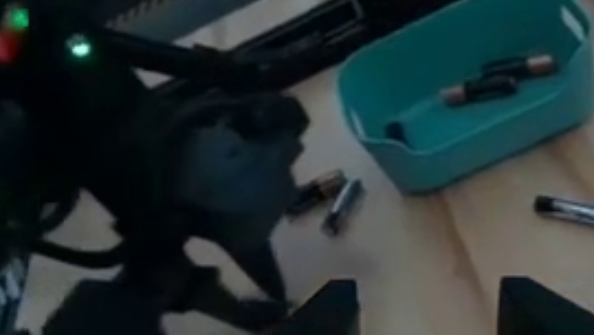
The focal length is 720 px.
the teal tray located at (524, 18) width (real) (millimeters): 159
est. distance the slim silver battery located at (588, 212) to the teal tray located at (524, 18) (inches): 6.3
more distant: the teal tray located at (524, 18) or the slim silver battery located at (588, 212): teal tray
